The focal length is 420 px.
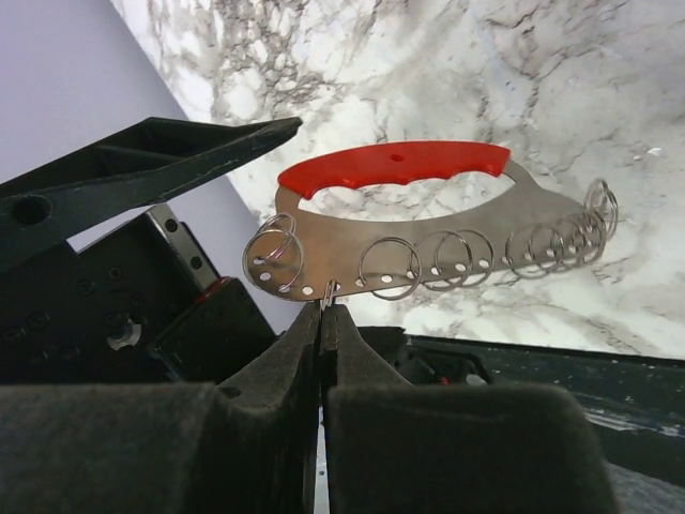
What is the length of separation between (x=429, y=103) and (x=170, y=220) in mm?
204

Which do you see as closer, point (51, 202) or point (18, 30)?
point (51, 202)

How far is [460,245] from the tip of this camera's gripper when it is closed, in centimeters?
6.1

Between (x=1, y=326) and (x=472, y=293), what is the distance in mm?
343

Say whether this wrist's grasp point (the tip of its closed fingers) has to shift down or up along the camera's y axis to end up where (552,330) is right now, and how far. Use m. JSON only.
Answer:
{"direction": "down", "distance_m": 0.040}

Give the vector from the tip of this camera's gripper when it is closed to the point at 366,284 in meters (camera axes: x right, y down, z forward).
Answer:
(0.015, -0.009, 0.008)

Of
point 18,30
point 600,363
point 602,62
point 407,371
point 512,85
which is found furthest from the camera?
point 18,30

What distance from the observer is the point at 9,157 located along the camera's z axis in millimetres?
588

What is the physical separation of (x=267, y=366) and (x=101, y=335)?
0.101 metres

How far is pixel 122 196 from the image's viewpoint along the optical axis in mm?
122

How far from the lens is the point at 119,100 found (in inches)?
25.92

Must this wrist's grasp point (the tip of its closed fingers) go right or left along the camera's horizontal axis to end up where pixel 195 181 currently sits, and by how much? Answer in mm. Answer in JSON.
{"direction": "left", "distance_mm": 38}

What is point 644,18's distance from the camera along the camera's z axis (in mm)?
186

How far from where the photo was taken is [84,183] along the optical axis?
0.121 m

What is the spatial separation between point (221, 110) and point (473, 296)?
0.404 meters

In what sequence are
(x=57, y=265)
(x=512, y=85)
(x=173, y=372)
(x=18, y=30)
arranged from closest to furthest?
(x=57, y=265) < (x=173, y=372) < (x=512, y=85) < (x=18, y=30)

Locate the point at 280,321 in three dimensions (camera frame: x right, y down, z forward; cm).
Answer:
(-11.3, 11.2, 75.1)

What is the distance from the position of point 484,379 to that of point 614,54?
1.097 feet

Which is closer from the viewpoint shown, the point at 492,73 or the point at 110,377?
the point at 110,377

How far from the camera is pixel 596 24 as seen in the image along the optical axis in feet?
0.657

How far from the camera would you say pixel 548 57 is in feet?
0.738

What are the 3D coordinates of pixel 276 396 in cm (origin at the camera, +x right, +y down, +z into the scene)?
(-1.1, 2.3, 7.0)

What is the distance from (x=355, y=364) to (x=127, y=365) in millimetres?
118

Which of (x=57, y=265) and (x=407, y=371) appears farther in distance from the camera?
(x=407, y=371)

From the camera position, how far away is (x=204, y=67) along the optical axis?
52.4 centimetres

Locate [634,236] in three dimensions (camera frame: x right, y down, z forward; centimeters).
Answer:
(17.1, -1.3, 24.6)

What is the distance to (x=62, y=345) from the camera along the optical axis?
0.478 ft
